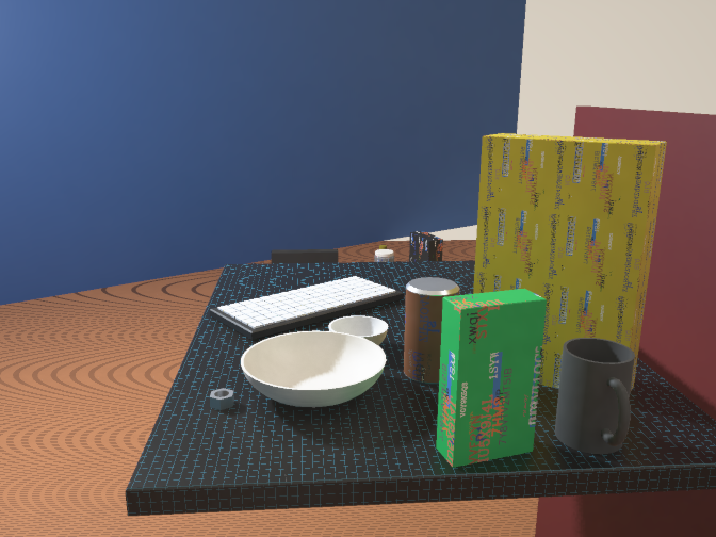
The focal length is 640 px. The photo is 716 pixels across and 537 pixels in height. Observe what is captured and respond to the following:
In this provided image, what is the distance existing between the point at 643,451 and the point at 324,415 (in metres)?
0.336

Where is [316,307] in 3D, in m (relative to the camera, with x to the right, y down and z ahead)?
(-0.065, 0.062, 1.023)

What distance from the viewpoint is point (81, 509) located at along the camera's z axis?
1955mm

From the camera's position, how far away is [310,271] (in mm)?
1285

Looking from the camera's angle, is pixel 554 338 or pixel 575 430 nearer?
pixel 575 430

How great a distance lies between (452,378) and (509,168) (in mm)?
284

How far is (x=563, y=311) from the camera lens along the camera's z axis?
761mm

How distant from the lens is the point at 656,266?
1019mm

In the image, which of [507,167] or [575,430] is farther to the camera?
[507,167]

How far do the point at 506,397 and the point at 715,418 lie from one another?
0.437 meters

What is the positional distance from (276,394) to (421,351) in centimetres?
19.0

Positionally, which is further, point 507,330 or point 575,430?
point 575,430

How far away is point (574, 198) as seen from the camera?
724 mm

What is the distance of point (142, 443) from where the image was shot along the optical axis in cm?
231.8

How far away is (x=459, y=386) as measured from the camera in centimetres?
60.0

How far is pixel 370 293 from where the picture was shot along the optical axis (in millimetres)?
1093

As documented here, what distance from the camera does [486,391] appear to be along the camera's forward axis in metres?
0.612

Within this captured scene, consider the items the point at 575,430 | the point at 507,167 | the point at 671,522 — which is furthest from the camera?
the point at 671,522

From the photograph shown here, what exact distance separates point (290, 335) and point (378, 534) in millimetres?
1232

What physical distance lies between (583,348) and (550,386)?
4.72 inches

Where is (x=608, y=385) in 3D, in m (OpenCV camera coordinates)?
(0.244, 0.113, 0.623)

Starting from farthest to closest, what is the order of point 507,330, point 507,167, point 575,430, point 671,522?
1. point 671,522
2. point 507,167
3. point 575,430
4. point 507,330

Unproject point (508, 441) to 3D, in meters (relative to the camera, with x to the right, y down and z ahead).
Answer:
(0.150, 0.172, 0.637)
